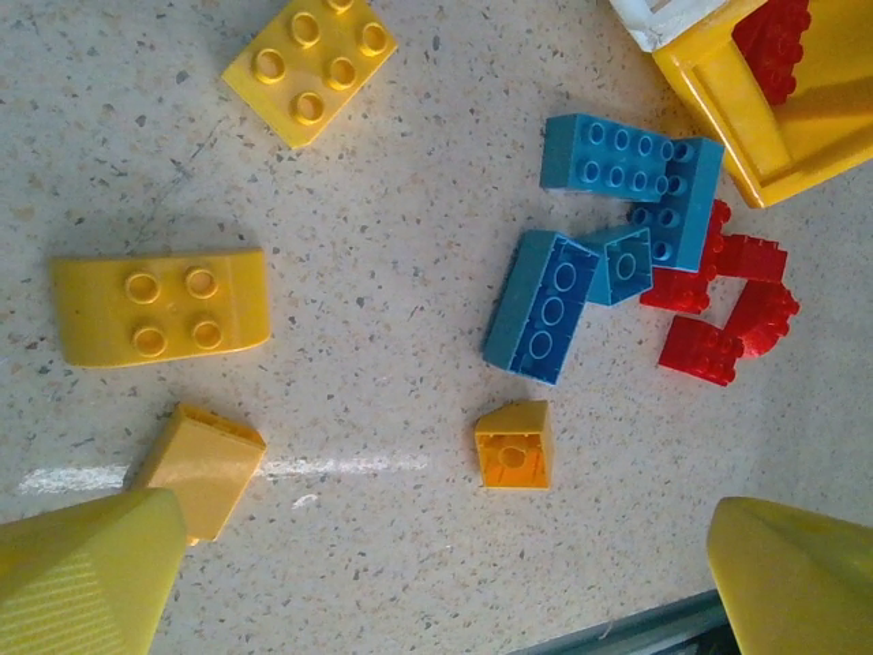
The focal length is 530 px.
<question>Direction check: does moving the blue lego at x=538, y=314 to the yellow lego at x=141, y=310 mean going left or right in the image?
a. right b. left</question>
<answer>b. left</answer>
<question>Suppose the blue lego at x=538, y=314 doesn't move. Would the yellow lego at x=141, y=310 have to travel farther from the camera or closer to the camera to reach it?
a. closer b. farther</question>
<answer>b. farther</answer>
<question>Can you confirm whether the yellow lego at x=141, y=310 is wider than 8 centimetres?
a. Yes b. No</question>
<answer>b. No</answer>
